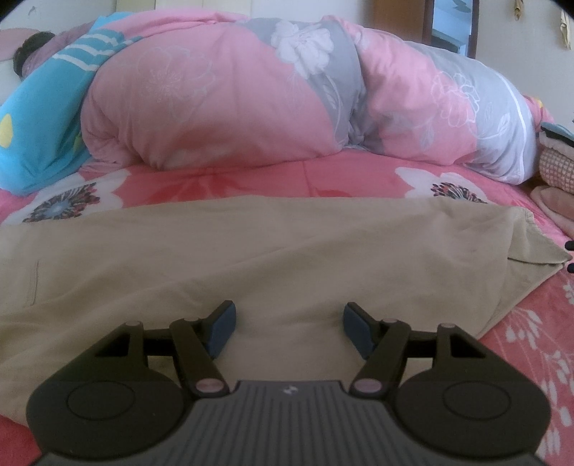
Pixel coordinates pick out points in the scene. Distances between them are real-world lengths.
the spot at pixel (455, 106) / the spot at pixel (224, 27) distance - 16.1 inches
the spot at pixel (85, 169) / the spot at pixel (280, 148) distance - 13.1 inches
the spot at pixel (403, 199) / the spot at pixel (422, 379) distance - 12.2 inches
